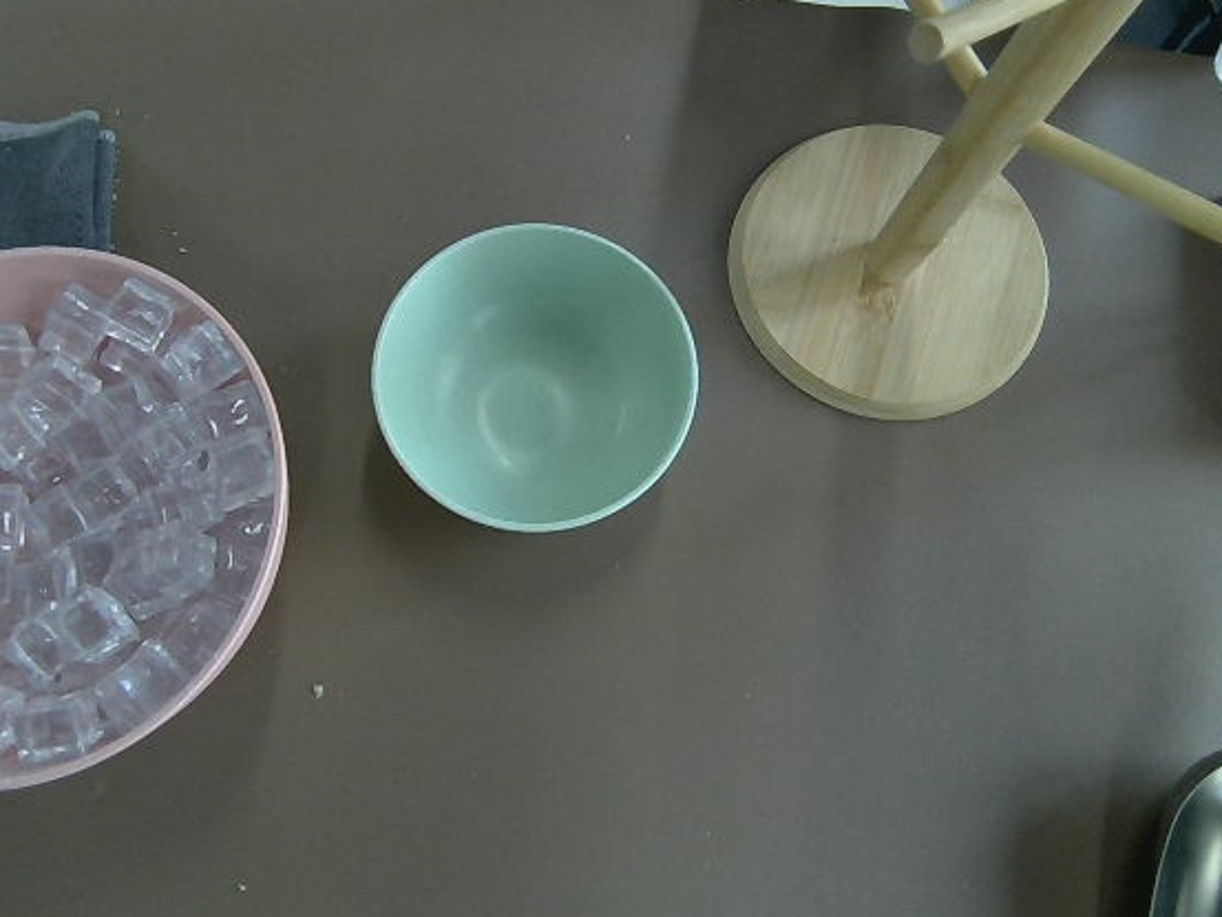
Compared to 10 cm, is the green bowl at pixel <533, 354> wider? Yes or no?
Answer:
yes
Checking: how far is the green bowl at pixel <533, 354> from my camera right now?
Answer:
467 mm
